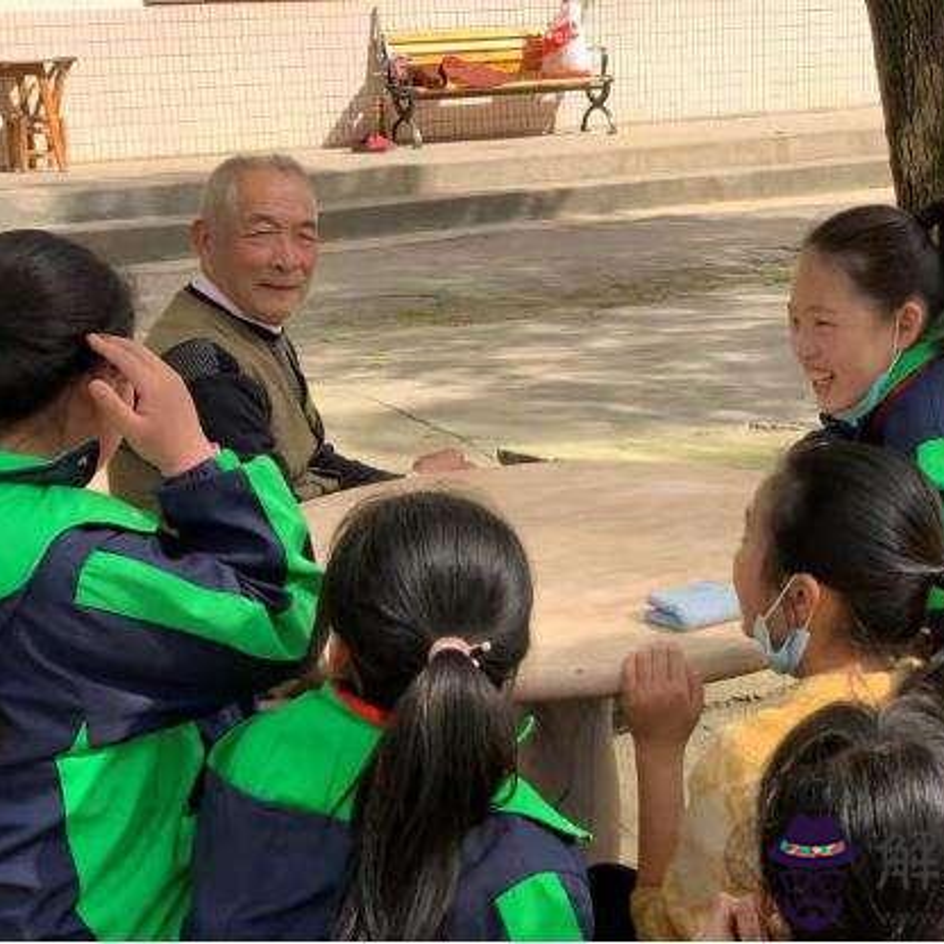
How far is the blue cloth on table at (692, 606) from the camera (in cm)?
296.5
